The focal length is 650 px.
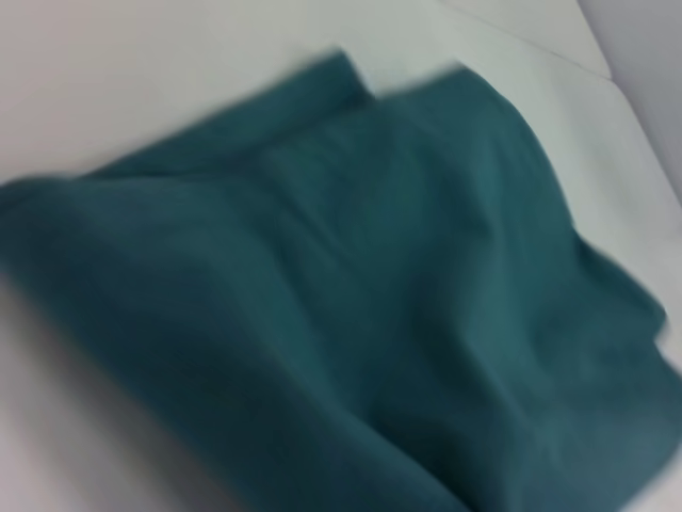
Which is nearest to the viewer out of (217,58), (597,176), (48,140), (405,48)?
(48,140)

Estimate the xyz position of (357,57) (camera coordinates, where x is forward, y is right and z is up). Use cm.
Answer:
(37.9, 1.4, 11.8)

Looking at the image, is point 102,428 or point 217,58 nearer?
point 102,428

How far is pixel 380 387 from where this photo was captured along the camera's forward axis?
25.5cm

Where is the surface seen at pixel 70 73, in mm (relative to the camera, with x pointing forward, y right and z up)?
(233, -93, 67)

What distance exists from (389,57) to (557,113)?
0.239 metres

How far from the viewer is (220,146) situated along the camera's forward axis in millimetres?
264

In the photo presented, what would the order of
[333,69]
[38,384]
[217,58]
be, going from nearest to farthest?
[38,384]
[217,58]
[333,69]

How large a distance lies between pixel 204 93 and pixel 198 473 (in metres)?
0.156

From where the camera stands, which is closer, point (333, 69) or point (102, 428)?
point (102, 428)

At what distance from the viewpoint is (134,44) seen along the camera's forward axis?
26.0cm

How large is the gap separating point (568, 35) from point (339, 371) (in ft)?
1.996

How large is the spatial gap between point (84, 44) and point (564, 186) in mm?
389

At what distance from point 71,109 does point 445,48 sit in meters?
0.315

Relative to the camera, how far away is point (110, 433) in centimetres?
18.2

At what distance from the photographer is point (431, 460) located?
0.823 feet

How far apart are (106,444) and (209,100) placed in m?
0.152

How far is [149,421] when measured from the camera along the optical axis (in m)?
0.192

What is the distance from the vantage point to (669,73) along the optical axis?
74.7 cm

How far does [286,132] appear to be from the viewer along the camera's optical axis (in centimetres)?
29.6

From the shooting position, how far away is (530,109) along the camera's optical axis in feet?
1.762

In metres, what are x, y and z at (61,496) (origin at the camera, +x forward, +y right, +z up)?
(0.167, -0.069, -0.060)

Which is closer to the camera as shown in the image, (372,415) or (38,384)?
(38,384)
